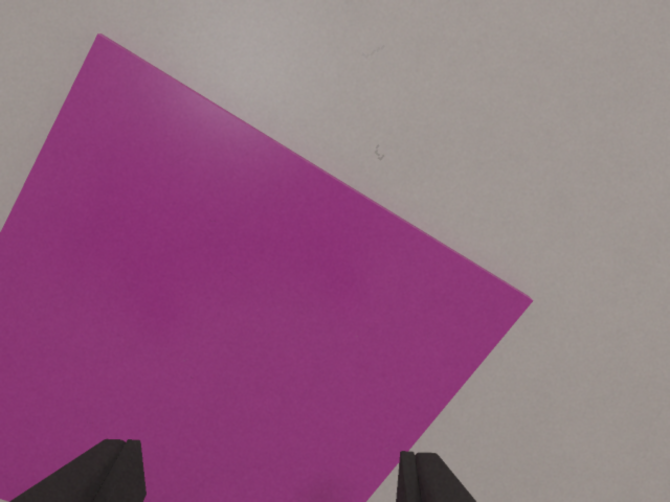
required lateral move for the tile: Left
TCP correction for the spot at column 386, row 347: 20 millimeters right, then 5 millimeters up
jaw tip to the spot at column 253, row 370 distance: 27 millimeters
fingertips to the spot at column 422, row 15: 24 millimeters right, then 69 millimeters up, then 30 millimeters forward
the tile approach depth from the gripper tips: 24 millimeters
